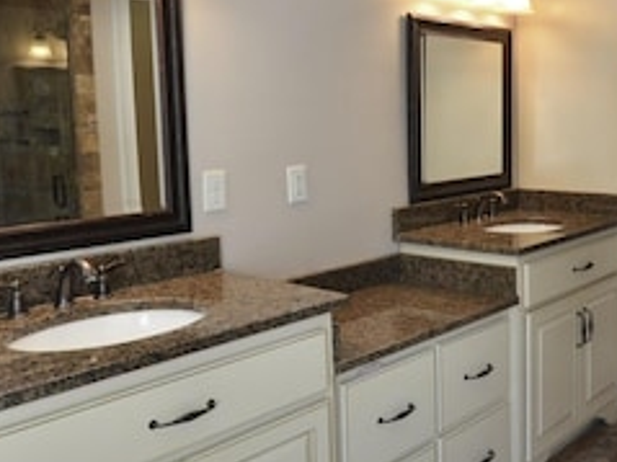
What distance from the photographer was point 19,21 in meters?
1.73

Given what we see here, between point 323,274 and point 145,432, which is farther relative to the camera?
point 323,274

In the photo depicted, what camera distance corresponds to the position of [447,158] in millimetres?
2837

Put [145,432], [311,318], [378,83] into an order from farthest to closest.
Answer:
[378,83], [311,318], [145,432]

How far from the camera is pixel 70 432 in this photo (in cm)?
133

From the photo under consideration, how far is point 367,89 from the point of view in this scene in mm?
2493

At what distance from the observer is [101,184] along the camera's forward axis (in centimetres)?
190

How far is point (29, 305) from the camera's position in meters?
1.78

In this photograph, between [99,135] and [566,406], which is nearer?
[99,135]

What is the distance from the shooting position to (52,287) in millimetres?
1799

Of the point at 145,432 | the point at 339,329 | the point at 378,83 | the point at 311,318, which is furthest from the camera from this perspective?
the point at 378,83

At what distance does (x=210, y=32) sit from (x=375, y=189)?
0.86m

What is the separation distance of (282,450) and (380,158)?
1232 mm

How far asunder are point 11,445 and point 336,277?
1.33 metres

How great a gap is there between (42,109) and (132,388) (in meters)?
0.78

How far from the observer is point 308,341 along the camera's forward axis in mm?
1691

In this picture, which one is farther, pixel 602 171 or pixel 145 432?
pixel 602 171

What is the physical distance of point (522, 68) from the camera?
3.10 m

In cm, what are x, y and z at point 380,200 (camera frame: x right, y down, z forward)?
(28, -12, 260)

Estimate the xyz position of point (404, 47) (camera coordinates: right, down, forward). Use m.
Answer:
(0.37, -0.70, 2.60)

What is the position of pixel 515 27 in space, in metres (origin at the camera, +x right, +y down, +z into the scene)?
(0.96, -0.94, 3.07)

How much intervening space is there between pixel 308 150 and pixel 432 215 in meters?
0.69

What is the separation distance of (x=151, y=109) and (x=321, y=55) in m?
0.65
